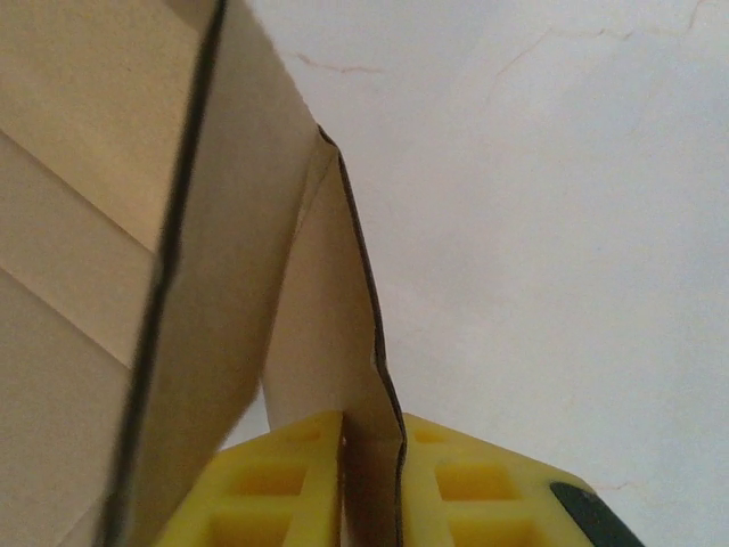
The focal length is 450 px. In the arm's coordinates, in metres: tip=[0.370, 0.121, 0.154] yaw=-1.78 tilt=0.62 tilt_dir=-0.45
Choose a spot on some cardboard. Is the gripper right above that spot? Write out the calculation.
Cardboard: at (84, 222)
Spot straight below the gripper: (368, 433)
Error right in the image: about -0.114 m
Error up in the image: about 0.071 m
Image right, in the arm's axes = (cos(yaw), sin(yaw)) = (cos(-1.78), sin(-1.78)) = (-0.208, -0.978)
Image up, in the arm's axes = (-sin(yaw), cos(yaw)) = (0.978, -0.208)
Move = error right * image right + error up * image up = -0.114 * (-0.208, -0.978) + 0.071 * (0.978, -0.208) = (0.093, 0.097) m
New position = tip + move = (0.370, 0.121) + (0.093, 0.097) = (0.463, 0.218) m
Length of the move = sqrt(0.093^2 + 0.097^2) = 0.134 m
Lined up (within 0.02 m)? 0.134 >= 0.02, so no
